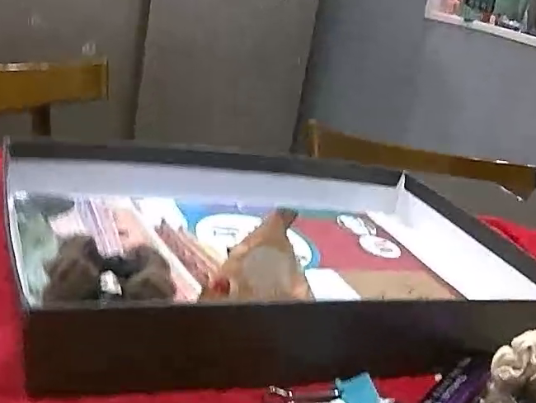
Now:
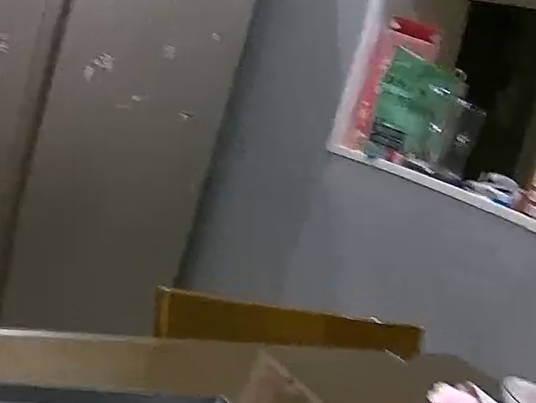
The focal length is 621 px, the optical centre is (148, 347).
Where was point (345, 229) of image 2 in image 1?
[450, 88]
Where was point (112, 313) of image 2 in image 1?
hidden
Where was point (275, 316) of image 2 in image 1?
[406, 153]
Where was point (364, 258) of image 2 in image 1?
[472, 113]
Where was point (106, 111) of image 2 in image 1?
out of view
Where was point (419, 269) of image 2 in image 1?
[525, 119]
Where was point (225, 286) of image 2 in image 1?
hidden
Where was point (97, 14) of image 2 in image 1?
out of view
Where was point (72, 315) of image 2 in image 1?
hidden
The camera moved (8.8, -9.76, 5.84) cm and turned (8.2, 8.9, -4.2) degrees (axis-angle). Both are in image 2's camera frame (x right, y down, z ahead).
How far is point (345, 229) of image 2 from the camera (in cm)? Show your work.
Same point in image 1: (450, 88)
Lens distortion: too large to triangulate
Depth ≈ 126.5 cm
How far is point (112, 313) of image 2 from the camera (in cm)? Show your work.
Same point in image 1: hidden, so can't triangulate
Depth ≈ 163.0 cm
